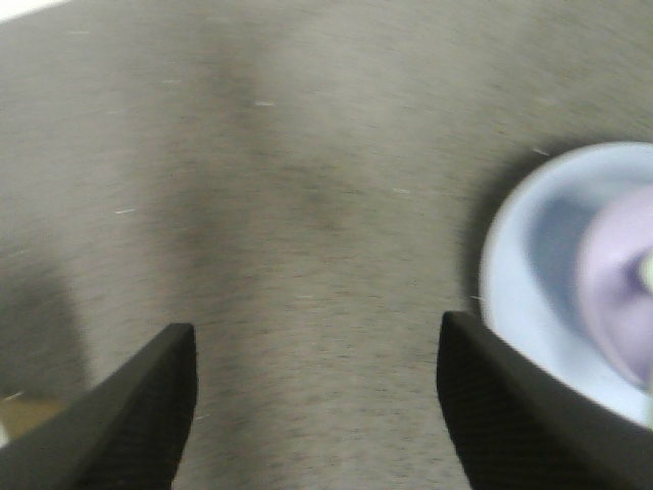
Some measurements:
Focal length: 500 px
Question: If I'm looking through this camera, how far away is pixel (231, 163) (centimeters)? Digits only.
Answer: 39.2

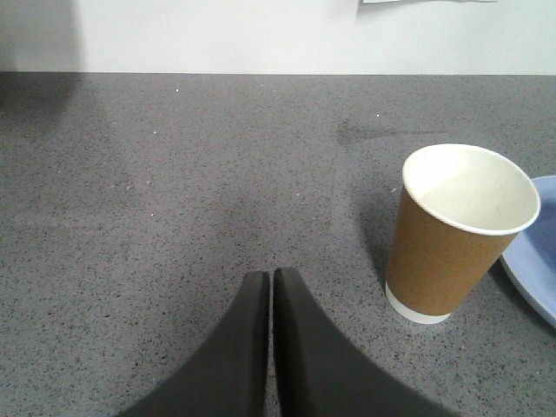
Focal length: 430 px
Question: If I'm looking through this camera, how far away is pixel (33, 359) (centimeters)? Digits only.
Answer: 32.7

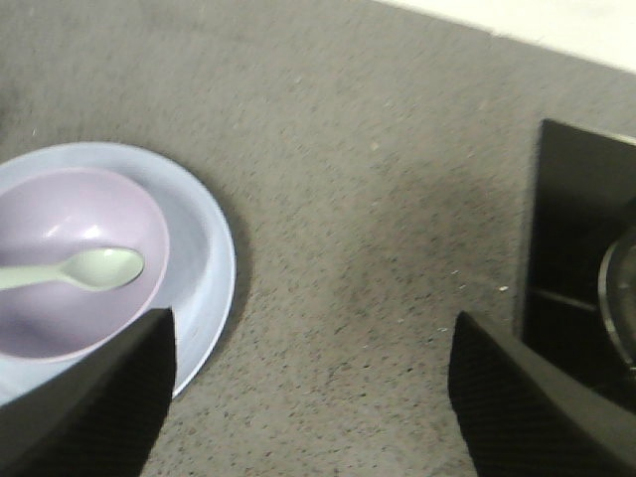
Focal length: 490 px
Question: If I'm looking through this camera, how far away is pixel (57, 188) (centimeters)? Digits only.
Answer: 35.1

